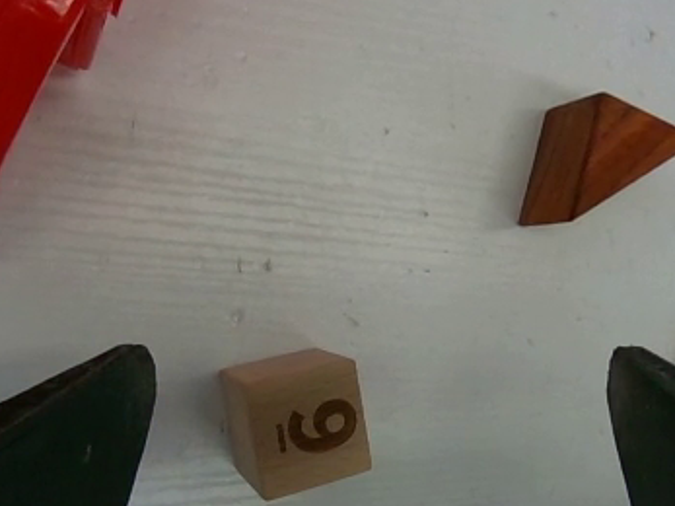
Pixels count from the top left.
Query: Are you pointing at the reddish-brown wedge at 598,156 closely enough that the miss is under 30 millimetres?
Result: no
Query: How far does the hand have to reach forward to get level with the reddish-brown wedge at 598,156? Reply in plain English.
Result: The forward distance from the fingertips along the gripper's axis to the reddish-brown wedge at 598,156 is 3.9 inches.
